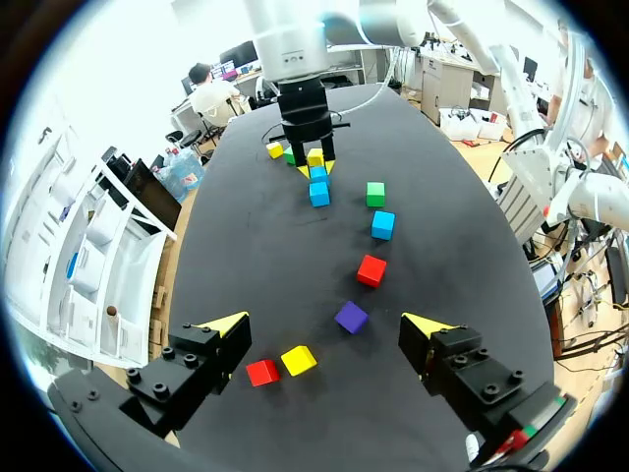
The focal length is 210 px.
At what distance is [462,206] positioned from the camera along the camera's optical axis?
0.316m

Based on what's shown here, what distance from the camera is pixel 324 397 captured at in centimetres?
21.1

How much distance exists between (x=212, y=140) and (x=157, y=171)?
37.91 inches

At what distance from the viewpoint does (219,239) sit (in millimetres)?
377

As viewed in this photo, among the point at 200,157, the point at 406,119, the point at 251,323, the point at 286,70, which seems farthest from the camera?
the point at 200,157

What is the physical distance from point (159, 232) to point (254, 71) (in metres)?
2.082

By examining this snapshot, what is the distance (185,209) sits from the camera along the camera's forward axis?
5.533 feet

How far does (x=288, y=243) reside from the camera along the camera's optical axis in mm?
343

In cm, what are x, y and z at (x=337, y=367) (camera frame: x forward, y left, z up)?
(23.1, -1.7, -16.3)

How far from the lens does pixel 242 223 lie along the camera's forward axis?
387mm

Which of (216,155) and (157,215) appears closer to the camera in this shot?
(216,155)

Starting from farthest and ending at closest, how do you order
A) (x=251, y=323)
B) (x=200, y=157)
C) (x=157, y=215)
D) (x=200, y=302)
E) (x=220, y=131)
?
(x=220, y=131) > (x=200, y=157) > (x=157, y=215) > (x=200, y=302) > (x=251, y=323)

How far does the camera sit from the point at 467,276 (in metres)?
0.255

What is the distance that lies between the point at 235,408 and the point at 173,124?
10.734ft

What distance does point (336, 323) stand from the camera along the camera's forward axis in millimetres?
263

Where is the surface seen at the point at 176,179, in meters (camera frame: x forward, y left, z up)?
(1.655, 1.509, 0.627)

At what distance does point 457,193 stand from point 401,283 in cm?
22.1

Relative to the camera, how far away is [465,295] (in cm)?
24.2

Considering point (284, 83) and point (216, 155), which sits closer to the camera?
point (284, 83)

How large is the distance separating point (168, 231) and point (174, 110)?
1914 millimetres

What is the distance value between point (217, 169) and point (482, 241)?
662 mm

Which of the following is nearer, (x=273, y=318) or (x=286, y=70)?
(x=286, y=70)

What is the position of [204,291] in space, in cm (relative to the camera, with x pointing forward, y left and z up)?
(32.2, 21.6, -9.2)
